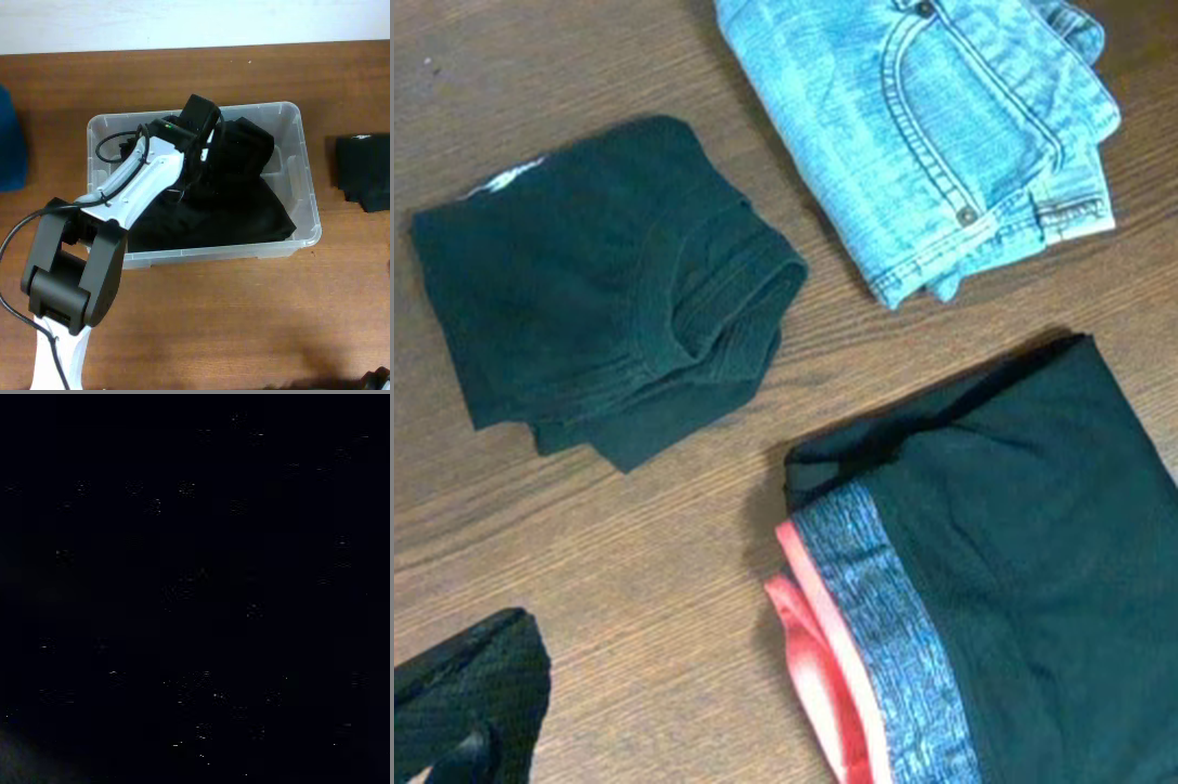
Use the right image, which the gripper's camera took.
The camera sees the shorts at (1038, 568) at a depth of 32 centimetres.
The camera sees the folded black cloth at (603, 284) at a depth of 35 centimetres.
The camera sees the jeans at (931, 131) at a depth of 34 centimetres.
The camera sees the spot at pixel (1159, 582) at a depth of 32 centimetres.
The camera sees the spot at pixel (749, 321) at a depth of 35 centimetres.
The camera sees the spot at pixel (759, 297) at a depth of 35 centimetres.
